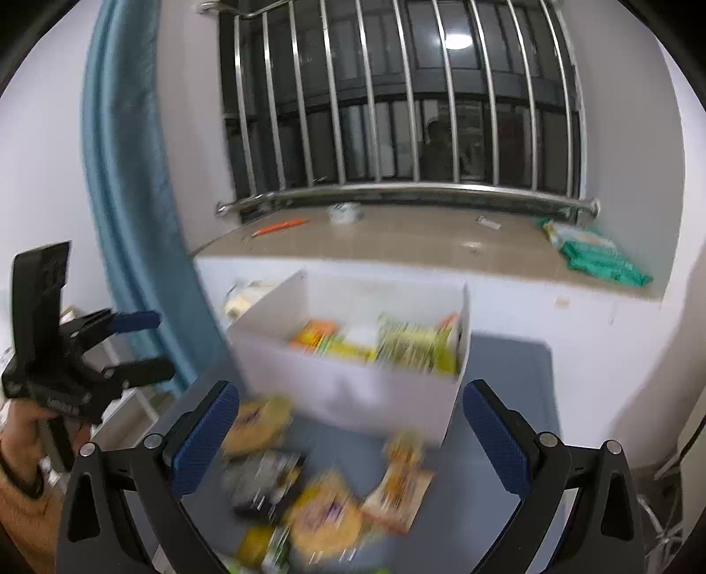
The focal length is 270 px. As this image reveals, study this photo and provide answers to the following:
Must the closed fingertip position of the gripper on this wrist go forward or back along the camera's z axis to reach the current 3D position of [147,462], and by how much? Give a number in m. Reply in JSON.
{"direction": "back", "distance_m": 0.080}

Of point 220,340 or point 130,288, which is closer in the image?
point 130,288

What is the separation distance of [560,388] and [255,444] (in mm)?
600

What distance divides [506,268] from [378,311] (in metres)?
0.246

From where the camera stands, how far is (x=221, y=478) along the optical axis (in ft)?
0.841

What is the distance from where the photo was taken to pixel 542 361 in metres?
0.368

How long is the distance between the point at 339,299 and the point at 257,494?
34.3 cm

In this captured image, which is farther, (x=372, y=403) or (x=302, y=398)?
(x=302, y=398)

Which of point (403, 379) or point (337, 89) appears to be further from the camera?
point (337, 89)

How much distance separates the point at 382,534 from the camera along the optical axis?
0.637 feet

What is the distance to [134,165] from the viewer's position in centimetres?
43.2

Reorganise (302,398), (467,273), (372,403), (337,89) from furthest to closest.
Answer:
1. (337,89)
2. (467,273)
3. (302,398)
4. (372,403)

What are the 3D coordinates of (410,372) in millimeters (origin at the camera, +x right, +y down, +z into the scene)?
(57, 63, 238)

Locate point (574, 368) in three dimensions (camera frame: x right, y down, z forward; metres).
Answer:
(0.471, 0.133, 0.406)

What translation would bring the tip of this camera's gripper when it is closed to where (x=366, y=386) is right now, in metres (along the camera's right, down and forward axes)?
(0.017, 0.048, 0.139)

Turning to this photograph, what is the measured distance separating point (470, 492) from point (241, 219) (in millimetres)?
1037

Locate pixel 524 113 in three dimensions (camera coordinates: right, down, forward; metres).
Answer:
(0.542, -0.585, 0.544)

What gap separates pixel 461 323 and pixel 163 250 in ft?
2.255

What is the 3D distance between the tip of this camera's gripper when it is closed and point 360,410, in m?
0.187

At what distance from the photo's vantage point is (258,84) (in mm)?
774

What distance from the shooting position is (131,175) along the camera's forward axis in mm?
432

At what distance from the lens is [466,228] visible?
0.633 metres

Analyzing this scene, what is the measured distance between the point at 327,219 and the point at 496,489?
791 mm

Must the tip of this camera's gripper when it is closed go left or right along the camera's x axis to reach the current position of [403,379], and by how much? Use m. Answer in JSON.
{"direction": "right", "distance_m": 0.050}

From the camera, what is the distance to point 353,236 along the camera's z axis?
25.08 inches

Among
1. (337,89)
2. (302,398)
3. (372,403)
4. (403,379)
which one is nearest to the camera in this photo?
(403,379)

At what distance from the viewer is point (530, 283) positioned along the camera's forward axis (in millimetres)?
378
